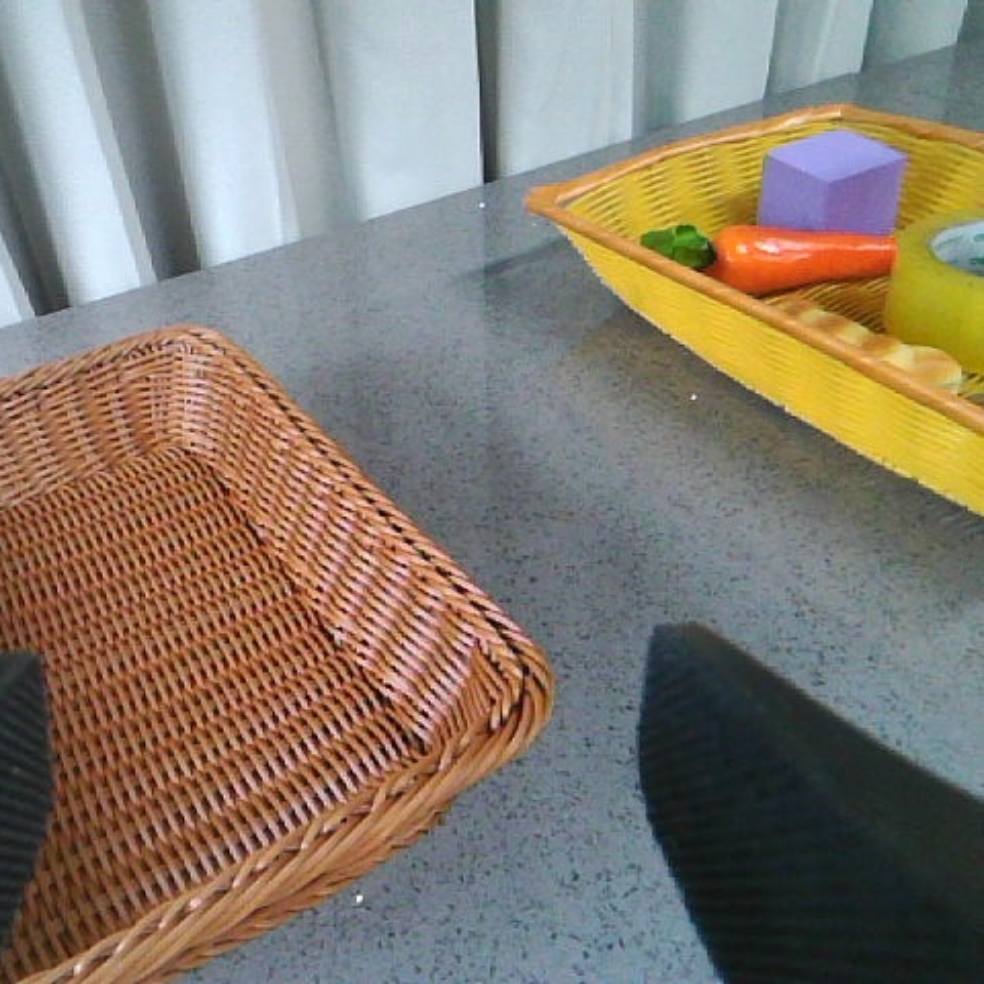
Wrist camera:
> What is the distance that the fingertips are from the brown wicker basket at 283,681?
roughly 297 mm
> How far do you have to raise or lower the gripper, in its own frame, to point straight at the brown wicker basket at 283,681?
157 mm down
